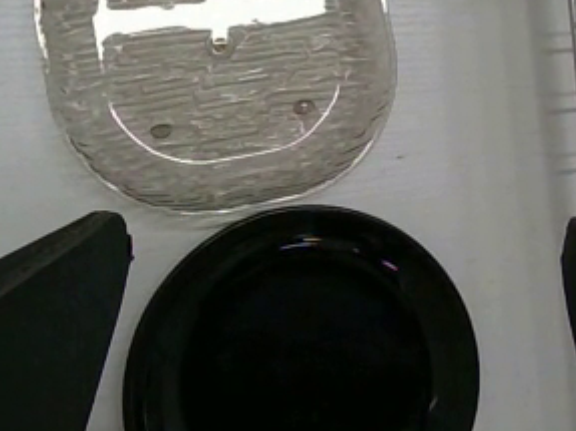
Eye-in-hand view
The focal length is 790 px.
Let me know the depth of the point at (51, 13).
Roughly 0.330 meters
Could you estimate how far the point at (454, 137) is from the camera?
Roughly 0.363 meters
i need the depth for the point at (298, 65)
Roughly 0.347 meters
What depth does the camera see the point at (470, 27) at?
Roughly 0.364 meters
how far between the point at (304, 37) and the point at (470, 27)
Roughly 0.082 meters
